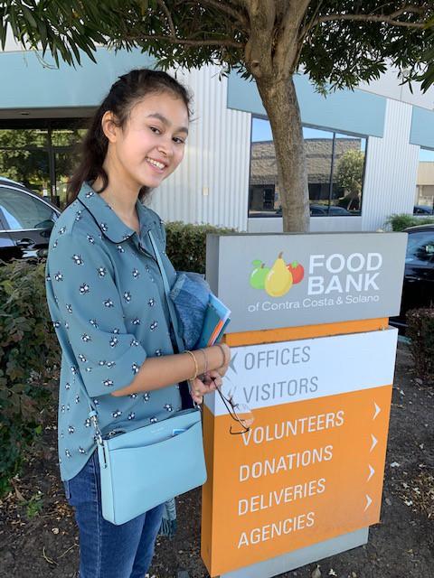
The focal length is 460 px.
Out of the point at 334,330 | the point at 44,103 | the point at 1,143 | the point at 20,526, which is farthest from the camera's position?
the point at 1,143

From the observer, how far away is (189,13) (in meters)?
2.99

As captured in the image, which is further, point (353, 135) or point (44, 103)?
point (353, 135)

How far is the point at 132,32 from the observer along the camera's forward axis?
2.83 metres

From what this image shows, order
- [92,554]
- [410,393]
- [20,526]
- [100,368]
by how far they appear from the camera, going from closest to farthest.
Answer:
[100,368], [92,554], [20,526], [410,393]

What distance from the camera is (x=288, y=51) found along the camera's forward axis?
235 centimetres

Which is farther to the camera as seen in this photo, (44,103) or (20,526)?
(44,103)

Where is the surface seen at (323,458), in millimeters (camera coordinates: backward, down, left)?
(-2066, 760, -476)

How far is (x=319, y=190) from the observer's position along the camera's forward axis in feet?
40.6

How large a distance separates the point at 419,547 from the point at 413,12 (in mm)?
2825

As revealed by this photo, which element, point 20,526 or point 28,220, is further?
point 28,220

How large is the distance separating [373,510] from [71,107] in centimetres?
939

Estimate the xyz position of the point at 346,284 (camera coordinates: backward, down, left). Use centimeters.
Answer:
(-193, -2, -54)

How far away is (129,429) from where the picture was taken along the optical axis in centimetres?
122

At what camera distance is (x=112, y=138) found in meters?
1.27

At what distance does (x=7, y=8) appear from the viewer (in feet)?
6.10

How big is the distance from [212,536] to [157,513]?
50cm

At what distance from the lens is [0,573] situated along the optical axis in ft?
6.75

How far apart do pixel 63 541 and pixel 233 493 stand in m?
0.98

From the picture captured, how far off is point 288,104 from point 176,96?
4.67 feet

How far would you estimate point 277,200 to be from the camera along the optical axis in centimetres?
1109

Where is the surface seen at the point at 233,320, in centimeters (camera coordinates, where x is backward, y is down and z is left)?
(-173, 12, -6)

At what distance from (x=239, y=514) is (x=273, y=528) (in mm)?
209
